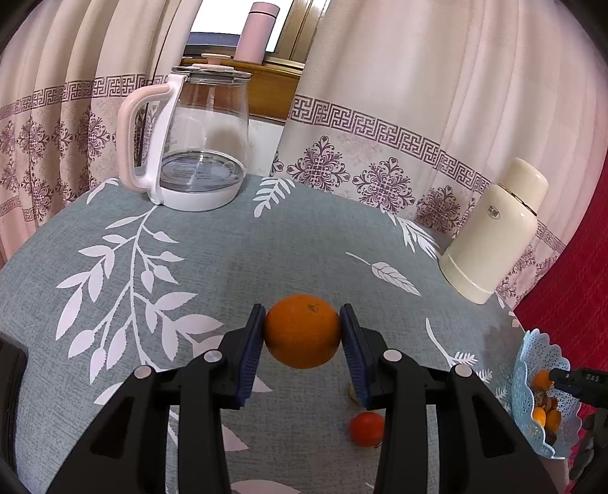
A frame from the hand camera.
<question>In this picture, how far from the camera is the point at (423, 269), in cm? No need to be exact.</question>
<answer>Depth: 35 cm.</answer>
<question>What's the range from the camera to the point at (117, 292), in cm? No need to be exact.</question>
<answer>Roughly 16 cm from the viewpoint.</answer>
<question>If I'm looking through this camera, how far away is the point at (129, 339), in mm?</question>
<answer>It's 136 mm away.</answer>
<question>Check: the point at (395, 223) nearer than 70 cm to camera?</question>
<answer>Yes</answer>
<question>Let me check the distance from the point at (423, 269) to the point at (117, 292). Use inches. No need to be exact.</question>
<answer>About 16 in apart.</answer>
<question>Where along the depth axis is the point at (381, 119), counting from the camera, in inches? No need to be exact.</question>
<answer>17 in or so.</answer>
